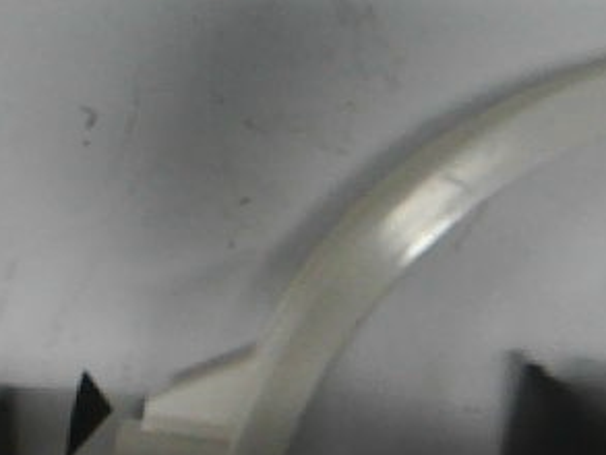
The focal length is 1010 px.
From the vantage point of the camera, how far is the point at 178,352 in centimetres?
12.2

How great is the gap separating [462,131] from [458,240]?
15 mm

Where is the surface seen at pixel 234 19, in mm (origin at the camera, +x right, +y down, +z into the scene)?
(-8, -24, 119)

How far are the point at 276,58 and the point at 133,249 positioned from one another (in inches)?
1.11

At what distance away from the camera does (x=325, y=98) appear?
0.120 m

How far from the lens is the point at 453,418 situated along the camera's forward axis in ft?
0.408

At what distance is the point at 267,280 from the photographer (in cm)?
12.2

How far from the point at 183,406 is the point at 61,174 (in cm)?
3.1

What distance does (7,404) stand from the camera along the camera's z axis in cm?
12.2

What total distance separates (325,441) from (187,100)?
45mm

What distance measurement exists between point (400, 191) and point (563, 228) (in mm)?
26

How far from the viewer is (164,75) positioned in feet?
0.391

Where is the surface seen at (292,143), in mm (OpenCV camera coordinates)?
(-1, -10, 120)

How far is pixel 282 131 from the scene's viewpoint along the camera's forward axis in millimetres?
120

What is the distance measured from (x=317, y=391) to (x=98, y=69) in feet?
0.154

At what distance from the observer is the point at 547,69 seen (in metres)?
0.121

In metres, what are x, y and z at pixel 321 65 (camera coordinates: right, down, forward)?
(0.002, -0.019, 0.120)

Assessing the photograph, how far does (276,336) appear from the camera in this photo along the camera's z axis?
0.111m
